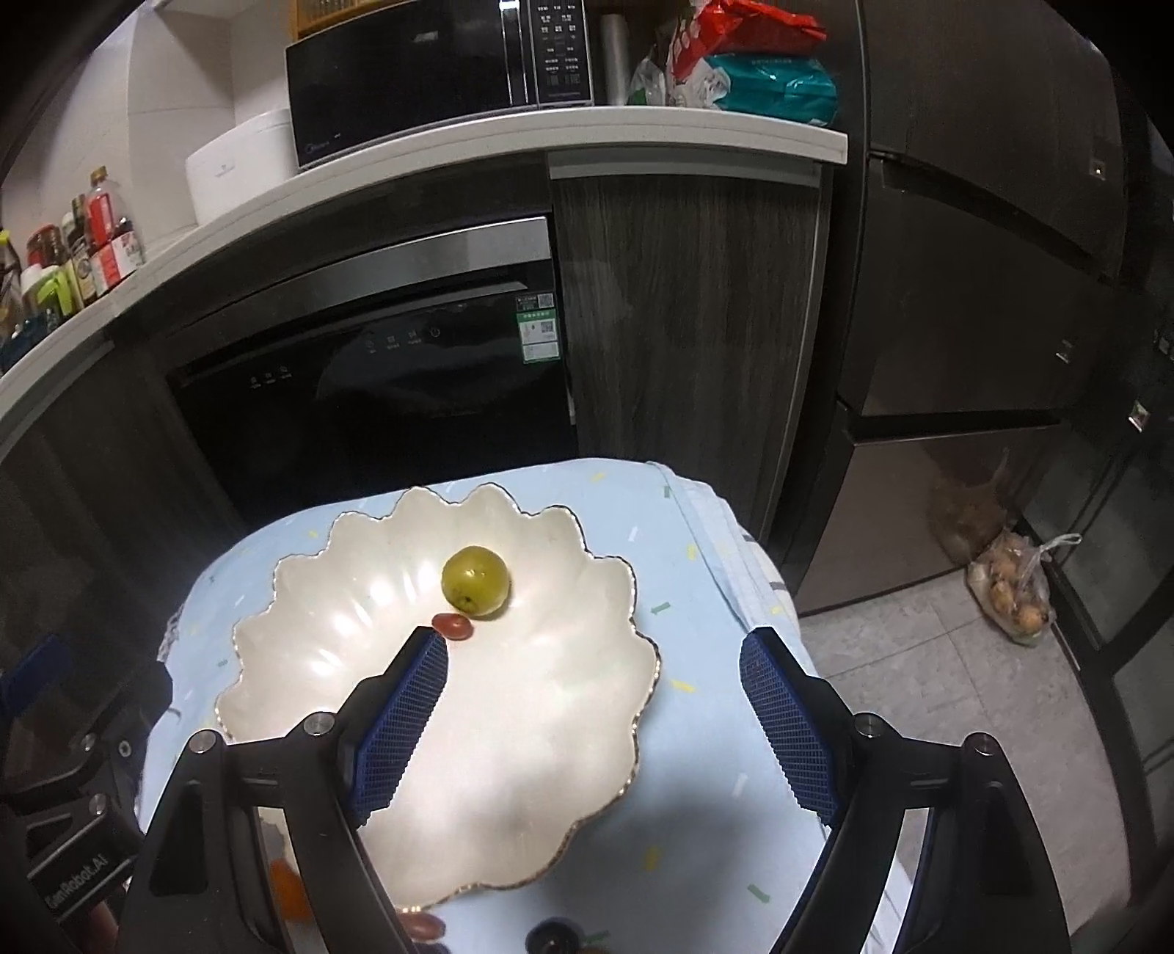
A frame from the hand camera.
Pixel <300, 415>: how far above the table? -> 3.4 cm.
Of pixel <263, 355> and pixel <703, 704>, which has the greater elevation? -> Pixel <263, 355>.
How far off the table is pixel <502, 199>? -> 23.7 cm.
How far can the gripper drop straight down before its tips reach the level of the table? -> 15.8 cm.
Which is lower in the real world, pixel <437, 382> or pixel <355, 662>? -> Pixel <355, 662>.
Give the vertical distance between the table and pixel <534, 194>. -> 23.7 cm.
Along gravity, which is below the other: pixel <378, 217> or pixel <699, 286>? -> Pixel <699, 286>.
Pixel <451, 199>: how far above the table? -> 24.9 cm.
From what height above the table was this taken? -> 27.5 cm.
